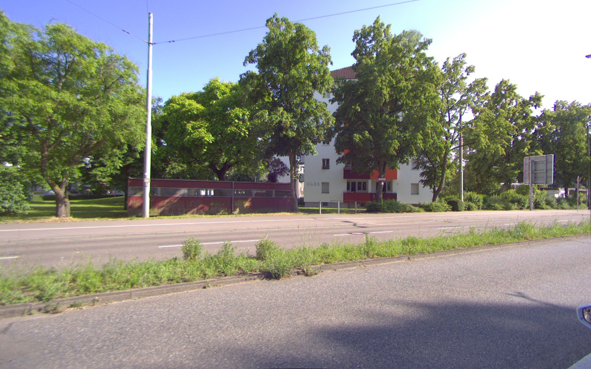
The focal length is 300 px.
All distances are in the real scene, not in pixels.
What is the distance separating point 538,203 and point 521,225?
1347 inches

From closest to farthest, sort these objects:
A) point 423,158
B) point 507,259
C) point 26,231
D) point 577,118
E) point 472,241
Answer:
point 507,259 → point 472,241 → point 26,231 → point 423,158 → point 577,118

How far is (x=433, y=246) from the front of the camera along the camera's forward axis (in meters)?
7.46

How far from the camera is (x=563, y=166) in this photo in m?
42.3

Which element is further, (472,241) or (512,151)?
(512,151)

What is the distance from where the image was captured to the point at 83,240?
28.0 ft

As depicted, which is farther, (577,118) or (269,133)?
(577,118)

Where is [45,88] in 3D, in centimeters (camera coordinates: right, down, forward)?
(-1020, -381, 1223)

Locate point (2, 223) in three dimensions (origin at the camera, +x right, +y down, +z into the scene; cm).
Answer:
(-1081, 129, 1111)

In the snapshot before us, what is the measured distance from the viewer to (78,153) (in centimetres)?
1444

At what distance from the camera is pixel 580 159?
39089 millimetres

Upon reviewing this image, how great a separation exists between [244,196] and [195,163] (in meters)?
14.8

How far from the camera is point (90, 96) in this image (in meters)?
13.3

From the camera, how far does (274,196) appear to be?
74.5ft

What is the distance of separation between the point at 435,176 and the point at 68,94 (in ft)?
90.1

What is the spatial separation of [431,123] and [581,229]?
43.9ft

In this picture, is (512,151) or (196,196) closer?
(196,196)

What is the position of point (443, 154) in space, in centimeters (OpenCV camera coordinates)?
(1307, -278, 2719)

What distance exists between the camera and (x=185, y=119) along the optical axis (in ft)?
86.0

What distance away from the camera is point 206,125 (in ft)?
83.0

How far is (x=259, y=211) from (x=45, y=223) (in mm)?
10193

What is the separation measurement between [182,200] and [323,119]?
10197 mm

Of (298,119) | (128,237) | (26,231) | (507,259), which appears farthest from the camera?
(298,119)
